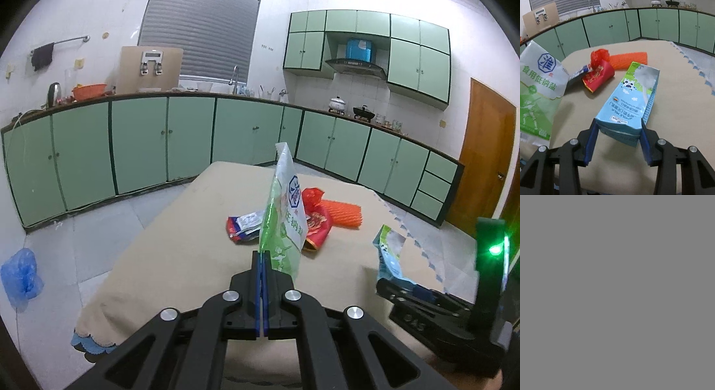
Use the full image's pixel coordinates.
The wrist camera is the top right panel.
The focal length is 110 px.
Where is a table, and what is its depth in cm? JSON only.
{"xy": [680, 103], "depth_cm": 18.6}
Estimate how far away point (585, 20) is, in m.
1.305
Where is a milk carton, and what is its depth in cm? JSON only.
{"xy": [632, 99], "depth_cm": 13.1}
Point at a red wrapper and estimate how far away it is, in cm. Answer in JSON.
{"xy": [599, 76], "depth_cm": 24.4}
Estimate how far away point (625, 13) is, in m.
1.713
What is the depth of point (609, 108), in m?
0.114
